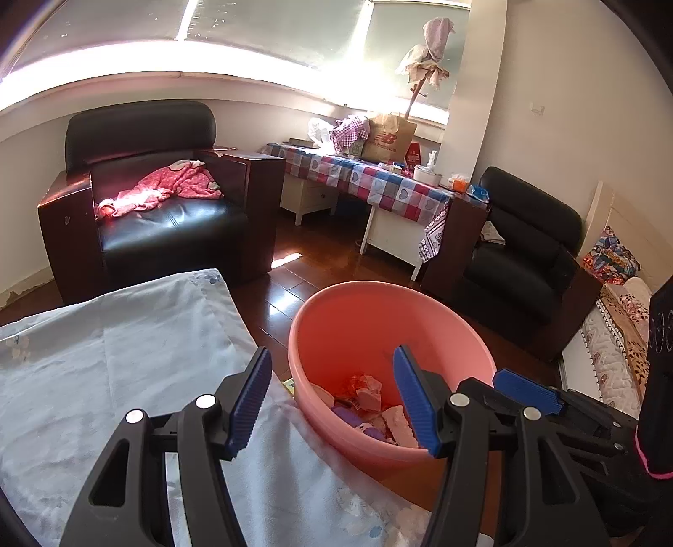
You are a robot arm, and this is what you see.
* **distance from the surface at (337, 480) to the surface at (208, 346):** 170 mm
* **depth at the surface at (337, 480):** 146 mm
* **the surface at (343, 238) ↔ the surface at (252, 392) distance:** 1687 mm
